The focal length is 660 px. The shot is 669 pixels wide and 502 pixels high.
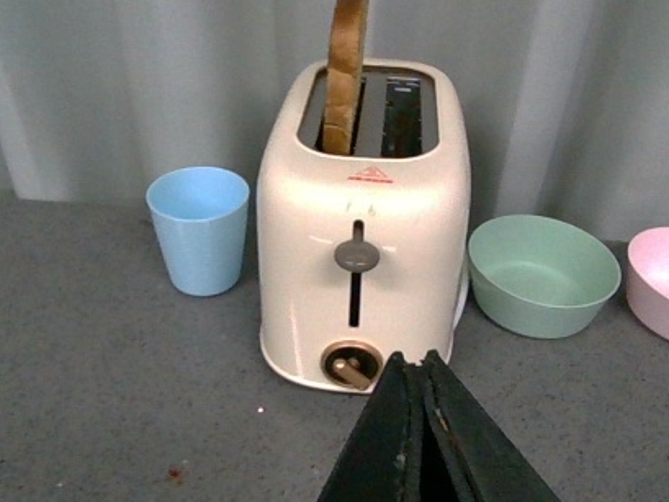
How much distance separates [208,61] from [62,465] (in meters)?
0.325

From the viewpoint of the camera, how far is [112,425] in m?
0.425

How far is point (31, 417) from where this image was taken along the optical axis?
0.429 meters

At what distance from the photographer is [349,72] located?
1.257 feet

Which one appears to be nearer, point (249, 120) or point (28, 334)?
point (28, 334)

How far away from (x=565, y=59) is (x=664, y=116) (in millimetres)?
95

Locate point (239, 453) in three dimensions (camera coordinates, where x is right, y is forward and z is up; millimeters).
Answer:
(-59, 410, -126)

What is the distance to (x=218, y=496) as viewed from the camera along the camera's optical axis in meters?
0.384

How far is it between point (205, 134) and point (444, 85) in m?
0.220

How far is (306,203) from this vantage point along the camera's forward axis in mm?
357

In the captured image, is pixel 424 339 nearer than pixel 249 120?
Yes

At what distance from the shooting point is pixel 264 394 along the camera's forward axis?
45.2 cm

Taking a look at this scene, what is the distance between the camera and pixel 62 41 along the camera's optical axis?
561mm

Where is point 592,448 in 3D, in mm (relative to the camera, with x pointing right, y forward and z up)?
(168, 421, -128)

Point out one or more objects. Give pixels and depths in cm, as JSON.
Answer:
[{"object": "toaster", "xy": [363, 221], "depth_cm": 35.2}]

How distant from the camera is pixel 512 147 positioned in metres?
0.560

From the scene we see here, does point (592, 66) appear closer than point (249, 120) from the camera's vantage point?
Yes

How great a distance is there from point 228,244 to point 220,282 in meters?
0.040
